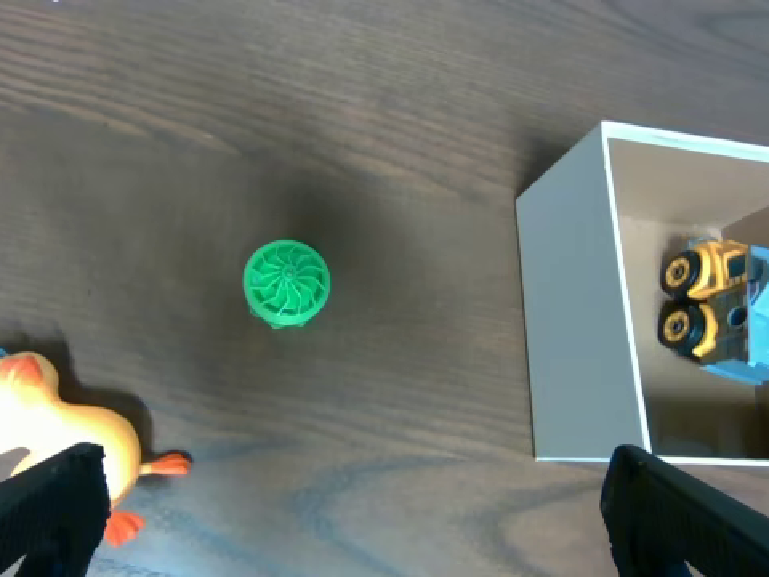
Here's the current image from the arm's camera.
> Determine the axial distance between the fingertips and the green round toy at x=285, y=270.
about 20.9 cm
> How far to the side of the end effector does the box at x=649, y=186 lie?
right by 20.2 cm
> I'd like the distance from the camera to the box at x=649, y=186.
about 34.8 cm
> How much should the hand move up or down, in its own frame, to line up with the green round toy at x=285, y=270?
down by 5.3 cm
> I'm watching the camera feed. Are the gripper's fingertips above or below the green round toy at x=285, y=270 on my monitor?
below
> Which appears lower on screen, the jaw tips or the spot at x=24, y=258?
the jaw tips
